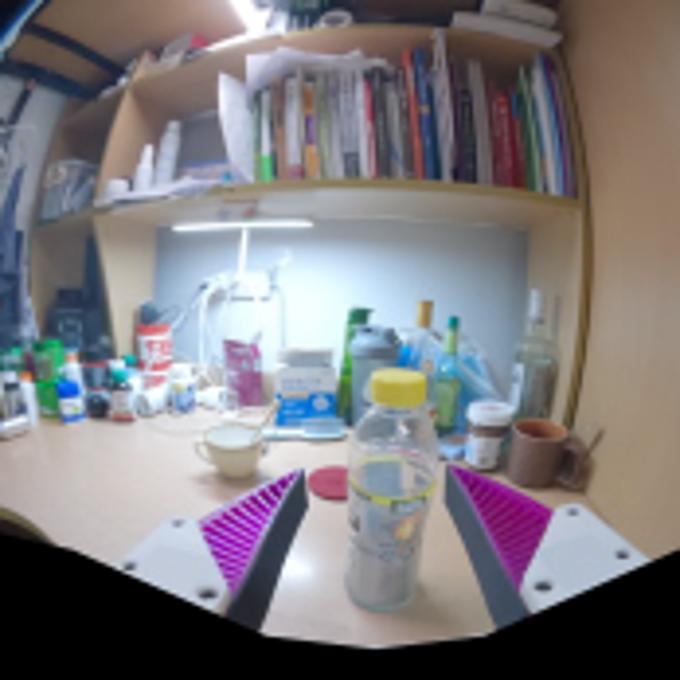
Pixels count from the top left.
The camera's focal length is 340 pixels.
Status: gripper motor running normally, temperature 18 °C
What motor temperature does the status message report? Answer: The motor temperature is reported as 18 °C.
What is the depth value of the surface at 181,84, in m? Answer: 0.598 metres.
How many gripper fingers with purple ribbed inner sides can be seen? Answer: Two fingers
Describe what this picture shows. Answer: A gripper is open around a clear plastic bottle on a cluttered wooden desk, with cups, bottles and jars behind it and a shelf of books above.
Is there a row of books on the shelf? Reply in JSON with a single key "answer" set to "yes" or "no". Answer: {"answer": "yes"}
